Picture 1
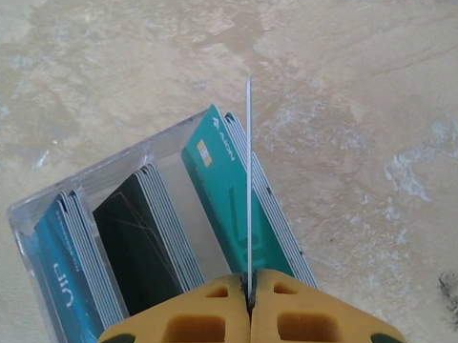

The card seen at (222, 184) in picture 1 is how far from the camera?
The camera is 15.1 cm from the card seen at (222, 184) in picture 1.
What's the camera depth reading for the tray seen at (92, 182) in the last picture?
The camera is 16.8 cm from the tray seen at (92, 182) in the last picture.
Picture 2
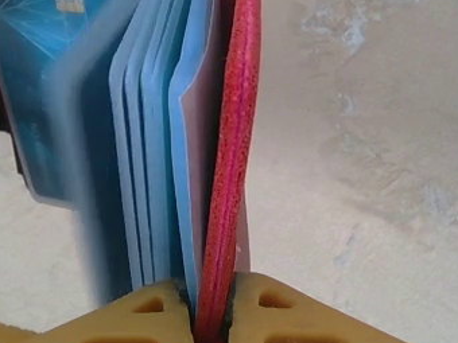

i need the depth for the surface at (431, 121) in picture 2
It's roughly 29.4 cm from the lens.
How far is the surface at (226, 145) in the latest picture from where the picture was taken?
Depth: 7.4 cm.
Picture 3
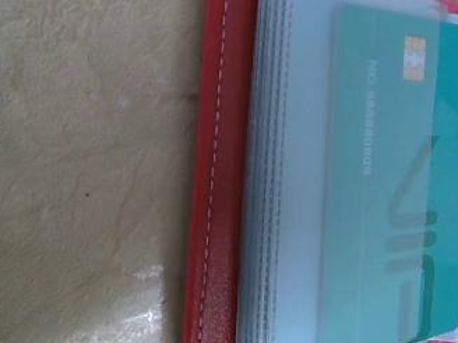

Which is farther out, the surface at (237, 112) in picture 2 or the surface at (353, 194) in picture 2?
The surface at (353, 194) in picture 2, it's more distant.
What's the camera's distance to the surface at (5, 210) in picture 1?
I'd say 21.2 cm.
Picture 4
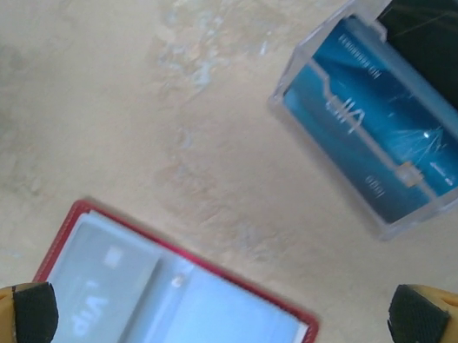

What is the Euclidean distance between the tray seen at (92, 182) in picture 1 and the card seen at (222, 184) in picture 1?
About 6.0 cm.
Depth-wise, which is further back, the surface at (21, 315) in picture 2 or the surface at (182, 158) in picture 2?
The surface at (21, 315) in picture 2 lies farther out.
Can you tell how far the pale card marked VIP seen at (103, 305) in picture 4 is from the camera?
18.7 cm, roughly.
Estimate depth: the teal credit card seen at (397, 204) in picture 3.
13.7 cm.
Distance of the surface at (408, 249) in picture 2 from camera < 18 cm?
No
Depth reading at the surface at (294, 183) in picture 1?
21.5 cm from the camera.
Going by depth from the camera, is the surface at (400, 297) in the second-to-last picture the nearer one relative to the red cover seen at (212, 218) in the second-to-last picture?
No
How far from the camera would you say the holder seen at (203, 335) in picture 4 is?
Depth: 18.1 cm.
